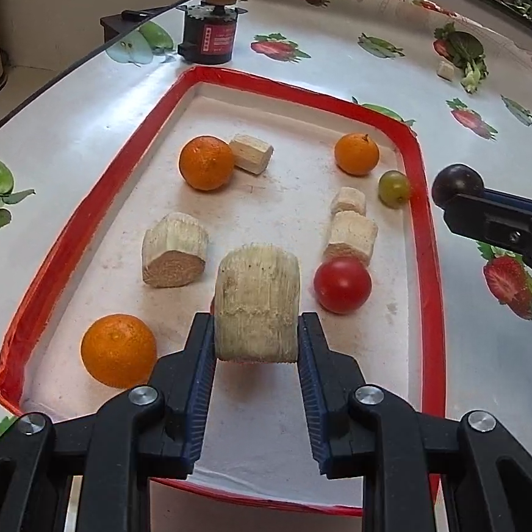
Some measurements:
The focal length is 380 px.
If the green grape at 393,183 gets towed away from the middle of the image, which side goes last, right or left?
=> left
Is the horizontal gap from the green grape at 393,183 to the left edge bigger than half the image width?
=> yes
